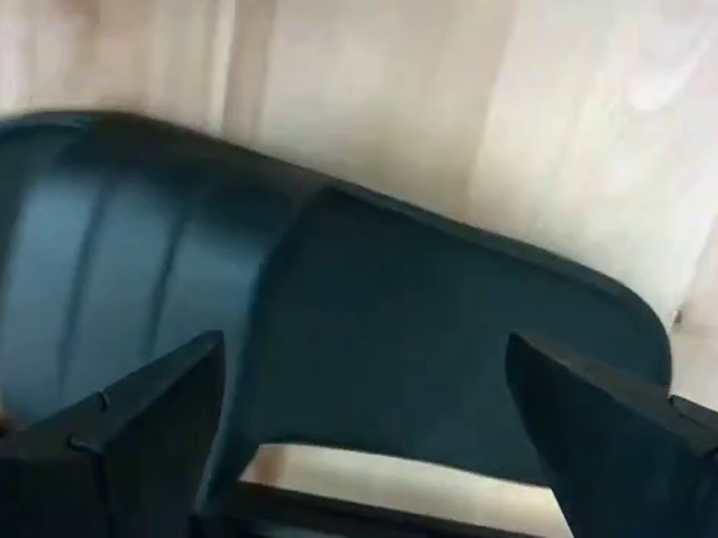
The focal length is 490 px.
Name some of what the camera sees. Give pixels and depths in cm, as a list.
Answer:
- black slide (299, 299): 15.3 cm

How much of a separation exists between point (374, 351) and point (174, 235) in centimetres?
7.7

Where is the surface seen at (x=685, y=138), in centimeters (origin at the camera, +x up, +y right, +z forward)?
(4.3, 10.7, 16.4)

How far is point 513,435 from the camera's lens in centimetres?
18.1

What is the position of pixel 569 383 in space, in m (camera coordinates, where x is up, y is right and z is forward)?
(-0.020, 0.036, 0.086)

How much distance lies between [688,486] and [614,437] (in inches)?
0.52

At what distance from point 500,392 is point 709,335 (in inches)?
3.02

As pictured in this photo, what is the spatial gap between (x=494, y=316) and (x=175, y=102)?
13.4 centimetres

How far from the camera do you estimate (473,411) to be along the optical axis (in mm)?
178

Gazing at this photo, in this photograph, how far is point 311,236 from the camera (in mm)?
150

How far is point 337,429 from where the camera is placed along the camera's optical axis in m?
0.174

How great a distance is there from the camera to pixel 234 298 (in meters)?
0.138

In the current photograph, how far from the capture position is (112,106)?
169mm

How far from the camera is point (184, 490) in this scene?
0.079 metres

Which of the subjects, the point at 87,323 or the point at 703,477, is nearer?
the point at 703,477

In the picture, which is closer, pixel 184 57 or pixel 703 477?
pixel 703 477

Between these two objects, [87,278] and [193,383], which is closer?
[193,383]

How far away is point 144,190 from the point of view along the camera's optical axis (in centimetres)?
13.6
